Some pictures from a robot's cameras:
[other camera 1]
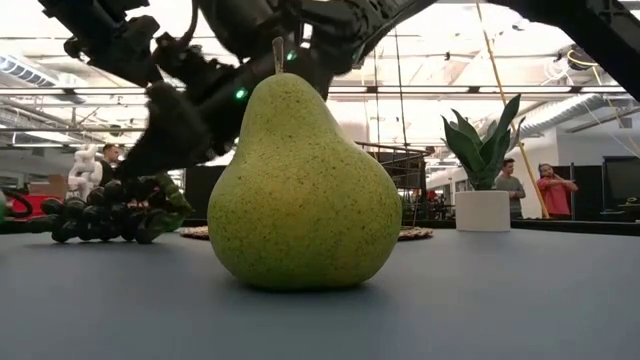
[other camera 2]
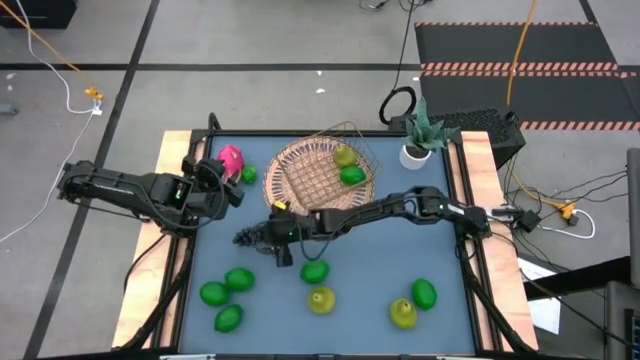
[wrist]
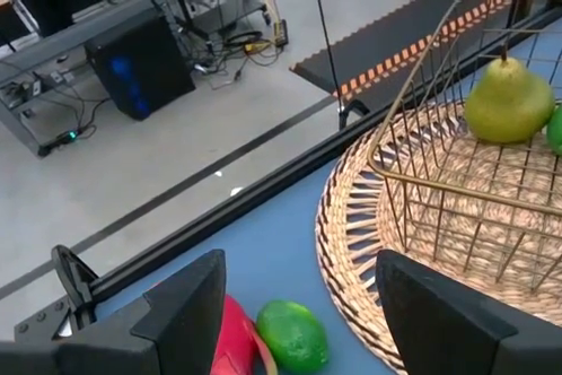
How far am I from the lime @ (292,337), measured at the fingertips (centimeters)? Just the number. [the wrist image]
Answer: 19.8
